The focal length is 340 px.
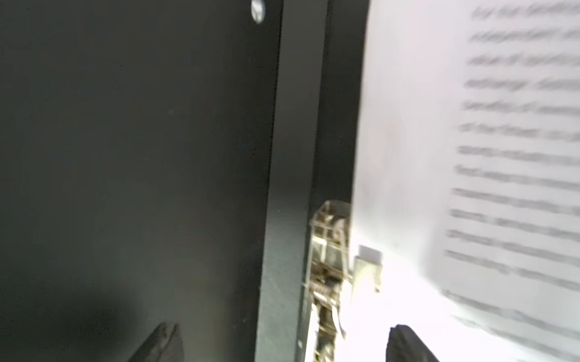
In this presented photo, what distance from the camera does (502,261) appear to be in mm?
107

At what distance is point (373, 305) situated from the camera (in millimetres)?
131

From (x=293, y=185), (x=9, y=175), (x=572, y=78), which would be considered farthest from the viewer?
(x=293, y=185)

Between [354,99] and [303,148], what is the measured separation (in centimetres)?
2.8

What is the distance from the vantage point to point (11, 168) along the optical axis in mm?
68

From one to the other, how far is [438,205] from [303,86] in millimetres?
67

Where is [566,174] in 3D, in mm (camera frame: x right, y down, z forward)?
(77, -2, 95)

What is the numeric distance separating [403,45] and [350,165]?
1.76 inches

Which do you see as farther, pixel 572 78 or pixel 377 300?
pixel 377 300

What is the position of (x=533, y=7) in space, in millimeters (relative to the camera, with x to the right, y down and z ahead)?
(71, -48, 96)

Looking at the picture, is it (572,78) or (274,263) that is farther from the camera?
(274,263)

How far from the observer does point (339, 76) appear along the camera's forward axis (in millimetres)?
129

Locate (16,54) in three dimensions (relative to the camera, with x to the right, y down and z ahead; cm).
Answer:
(-5.4, -2.4, 6.5)

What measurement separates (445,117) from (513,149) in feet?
0.069

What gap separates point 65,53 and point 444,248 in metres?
0.119

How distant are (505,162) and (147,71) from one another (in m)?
0.107

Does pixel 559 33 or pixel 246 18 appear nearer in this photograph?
pixel 559 33

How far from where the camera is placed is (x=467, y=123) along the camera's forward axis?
0.354 ft

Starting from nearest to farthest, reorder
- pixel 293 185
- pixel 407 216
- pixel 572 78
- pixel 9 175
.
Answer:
pixel 9 175 → pixel 572 78 → pixel 407 216 → pixel 293 185

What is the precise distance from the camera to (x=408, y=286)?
124 millimetres

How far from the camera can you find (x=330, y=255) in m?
0.138

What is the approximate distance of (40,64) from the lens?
0.068 meters

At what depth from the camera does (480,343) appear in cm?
11.4
